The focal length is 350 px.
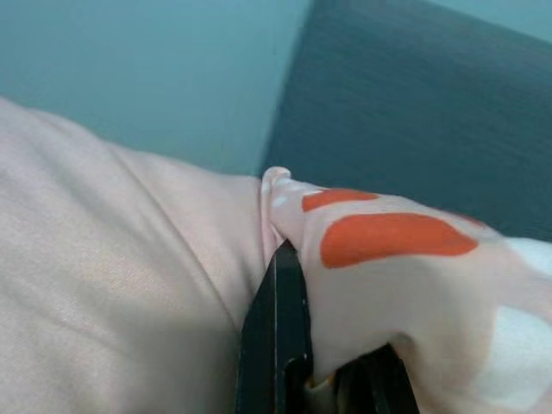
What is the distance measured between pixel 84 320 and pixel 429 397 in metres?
0.069

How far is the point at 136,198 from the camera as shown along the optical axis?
0.319 ft

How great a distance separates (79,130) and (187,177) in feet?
0.114

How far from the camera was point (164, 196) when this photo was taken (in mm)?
108

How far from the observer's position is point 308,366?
2.56 inches

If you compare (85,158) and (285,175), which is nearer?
(85,158)

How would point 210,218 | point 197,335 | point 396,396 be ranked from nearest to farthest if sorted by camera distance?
1. point 396,396
2. point 197,335
3. point 210,218

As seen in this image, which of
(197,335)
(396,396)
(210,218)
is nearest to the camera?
(396,396)

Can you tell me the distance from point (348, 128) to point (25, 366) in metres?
0.234

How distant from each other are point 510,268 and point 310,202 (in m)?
0.050

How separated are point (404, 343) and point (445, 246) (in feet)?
0.076

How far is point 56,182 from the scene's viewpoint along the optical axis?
86 mm

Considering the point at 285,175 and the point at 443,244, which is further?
the point at 285,175

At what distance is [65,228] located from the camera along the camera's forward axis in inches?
3.11

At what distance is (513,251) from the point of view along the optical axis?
78 mm

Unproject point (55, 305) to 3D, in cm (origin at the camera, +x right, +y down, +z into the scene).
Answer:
(-4.4, 2.0, 7.0)

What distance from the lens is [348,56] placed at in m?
0.254

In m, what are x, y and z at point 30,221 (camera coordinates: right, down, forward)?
(-0.054, 0.004, 0.077)

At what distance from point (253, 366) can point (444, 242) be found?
0.155 ft

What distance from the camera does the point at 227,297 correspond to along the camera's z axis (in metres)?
0.093

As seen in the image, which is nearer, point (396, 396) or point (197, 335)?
point (396, 396)

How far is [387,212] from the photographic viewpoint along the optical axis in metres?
0.081

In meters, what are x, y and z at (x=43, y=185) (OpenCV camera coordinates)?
(-0.056, -0.005, 0.083)
